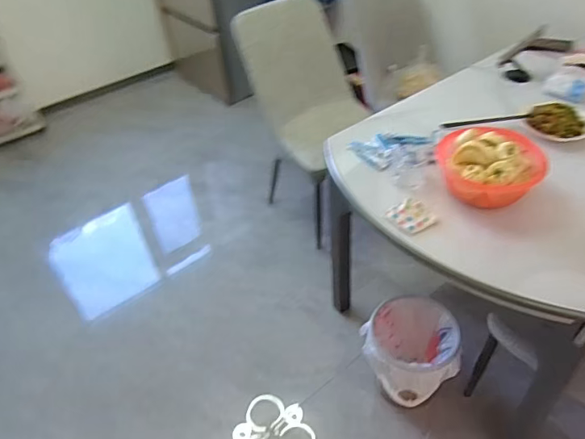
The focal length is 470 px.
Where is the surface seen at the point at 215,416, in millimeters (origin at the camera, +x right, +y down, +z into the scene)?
(-239, 613, 1463)

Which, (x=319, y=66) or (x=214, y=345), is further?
(x=319, y=66)

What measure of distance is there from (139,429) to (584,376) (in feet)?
4.220

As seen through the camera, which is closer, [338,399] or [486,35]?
[338,399]

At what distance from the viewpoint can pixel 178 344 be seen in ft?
5.234

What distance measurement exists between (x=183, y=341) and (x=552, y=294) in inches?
44.69

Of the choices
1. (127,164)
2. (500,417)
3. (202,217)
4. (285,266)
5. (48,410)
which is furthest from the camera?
(202,217)

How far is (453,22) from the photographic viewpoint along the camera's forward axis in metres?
2.143

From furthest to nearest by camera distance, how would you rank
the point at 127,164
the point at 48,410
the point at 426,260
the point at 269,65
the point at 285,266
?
the point at 127,164
the point at 285,266
the point at 269,65
the point at 48,410
the point at 426,260

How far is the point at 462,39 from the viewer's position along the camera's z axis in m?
2.124

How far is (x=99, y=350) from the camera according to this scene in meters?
1.610

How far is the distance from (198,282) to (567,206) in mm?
1309

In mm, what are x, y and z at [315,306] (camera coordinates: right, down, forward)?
(85, 321, 1730)

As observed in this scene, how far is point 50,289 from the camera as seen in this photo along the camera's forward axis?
1748mm

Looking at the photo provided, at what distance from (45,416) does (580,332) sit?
1.496 metres

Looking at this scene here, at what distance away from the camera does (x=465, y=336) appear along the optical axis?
65.09 inches

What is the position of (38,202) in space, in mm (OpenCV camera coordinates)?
(-1083, -70, 2057)

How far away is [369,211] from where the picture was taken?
3.570 ft

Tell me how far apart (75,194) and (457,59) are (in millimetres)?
1889

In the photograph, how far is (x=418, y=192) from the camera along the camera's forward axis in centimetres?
111.2

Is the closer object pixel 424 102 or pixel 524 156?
pixel 524 156

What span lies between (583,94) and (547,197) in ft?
1.552

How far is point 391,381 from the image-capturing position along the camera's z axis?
1327mm
